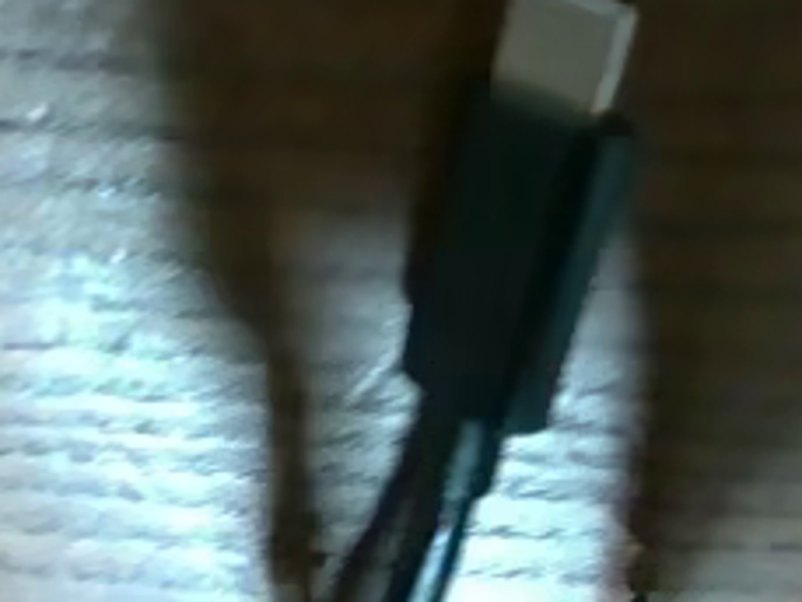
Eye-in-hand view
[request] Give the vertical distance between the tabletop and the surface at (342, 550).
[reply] Approximately 0.0 in.
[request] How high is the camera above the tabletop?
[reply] Approximately 2.8 in.
